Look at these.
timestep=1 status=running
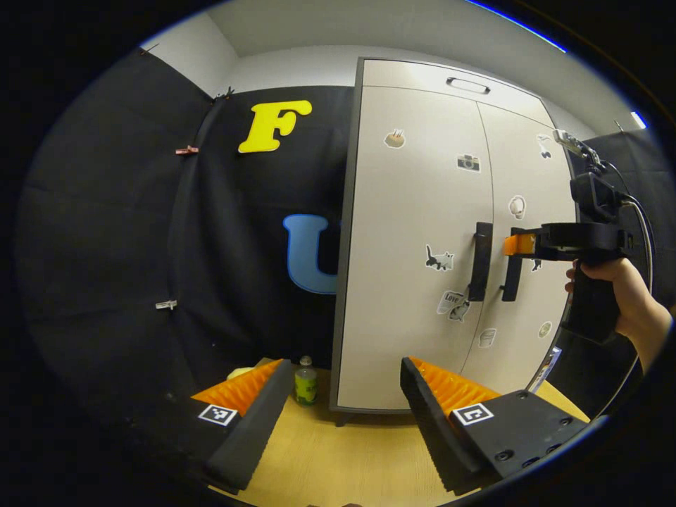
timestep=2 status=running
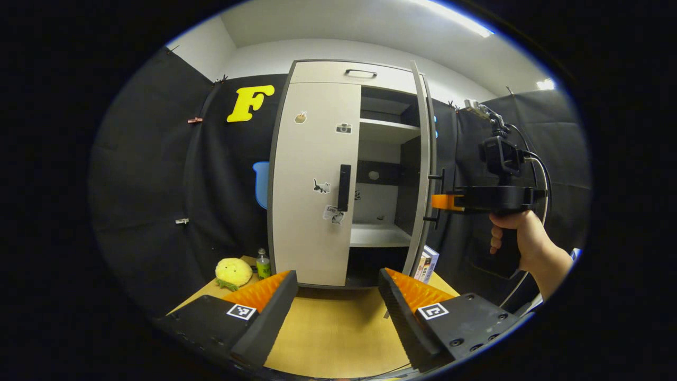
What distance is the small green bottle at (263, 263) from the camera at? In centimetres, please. The camera's distance to the small green bottle at (263, 263) comes out to 63.0 centimetres.
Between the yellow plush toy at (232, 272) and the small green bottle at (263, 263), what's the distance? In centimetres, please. The estimated distance from the small green bottle at (263, 263) to the yellow plush toy at (232, 272) is 17.0 centimetres.
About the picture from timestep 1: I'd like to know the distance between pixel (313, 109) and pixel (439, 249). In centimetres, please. The estimated distance from pixel (439, 249) to pixel (313, 109) is 82.8 centimetres.
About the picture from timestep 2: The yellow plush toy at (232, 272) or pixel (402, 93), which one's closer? Out of pixel (402, 93) and the yellow plush toy at (232, 272), closest to the camera is pixel (402, 93).
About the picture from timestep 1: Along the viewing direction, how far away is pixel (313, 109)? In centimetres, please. From the lens, pixel (313, 109) is about 75.2 centimetres away.
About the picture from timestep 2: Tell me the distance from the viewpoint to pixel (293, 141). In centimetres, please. The z-distance from the camera to pixel (293, 141) is 48.0 centimetres.
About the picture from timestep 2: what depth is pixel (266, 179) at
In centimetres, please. Looking through the camera, pixel (266, 179) is about 88.6 centimetres away.
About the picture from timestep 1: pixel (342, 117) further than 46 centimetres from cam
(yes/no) Yes
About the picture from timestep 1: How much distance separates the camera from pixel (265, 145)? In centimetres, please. Judging by eye, pixel (265, 145) is 75.8 centimetres from the camera.
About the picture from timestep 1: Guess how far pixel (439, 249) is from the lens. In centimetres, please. Judging by eye, pixel (439, 249) is 35.0 centimetres from the camera.
